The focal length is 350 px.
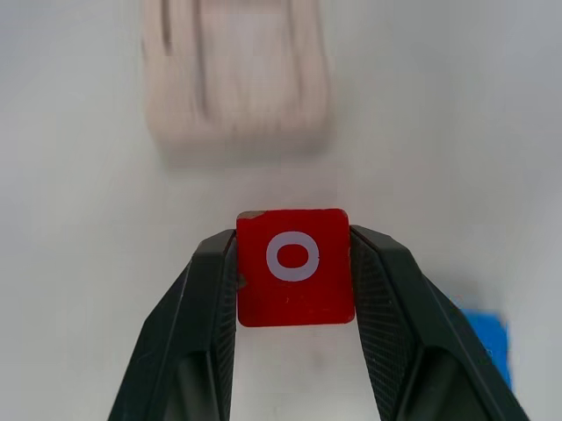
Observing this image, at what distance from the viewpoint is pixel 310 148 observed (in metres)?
0.13

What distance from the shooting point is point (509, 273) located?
0.385ft

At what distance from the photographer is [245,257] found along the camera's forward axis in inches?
3.65

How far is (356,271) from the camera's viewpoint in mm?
88

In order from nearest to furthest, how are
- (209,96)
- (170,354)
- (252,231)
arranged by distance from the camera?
(170,354) < (252,231) < (209,96)

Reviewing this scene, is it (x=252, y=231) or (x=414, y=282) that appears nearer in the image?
(x=414, y=282)

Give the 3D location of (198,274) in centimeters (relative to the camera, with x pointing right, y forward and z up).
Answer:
(-1.6, 7.1, -1.3)

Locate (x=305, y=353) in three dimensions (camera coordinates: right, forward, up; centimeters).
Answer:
(0.9, 10.4, -4.3)

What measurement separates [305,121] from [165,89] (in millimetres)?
54

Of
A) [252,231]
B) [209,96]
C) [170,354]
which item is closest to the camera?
[170,354]

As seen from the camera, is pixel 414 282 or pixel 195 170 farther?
pixel 195 170

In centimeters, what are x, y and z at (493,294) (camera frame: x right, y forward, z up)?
(7.3, 11.5, -2.9)

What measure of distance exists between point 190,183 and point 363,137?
0.07 meters

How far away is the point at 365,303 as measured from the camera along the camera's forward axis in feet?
0.27

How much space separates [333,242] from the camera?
0.09 meters

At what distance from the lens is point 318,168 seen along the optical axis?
0.12 m

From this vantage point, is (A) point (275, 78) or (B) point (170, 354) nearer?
(B) point (170, 354)

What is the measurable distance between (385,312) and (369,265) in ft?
0.04

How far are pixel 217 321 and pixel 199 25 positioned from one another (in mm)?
118

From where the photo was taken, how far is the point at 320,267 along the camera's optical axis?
93mm

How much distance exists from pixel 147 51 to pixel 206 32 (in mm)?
24

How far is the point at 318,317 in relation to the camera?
3.60 inches

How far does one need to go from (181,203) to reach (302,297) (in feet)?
0.19
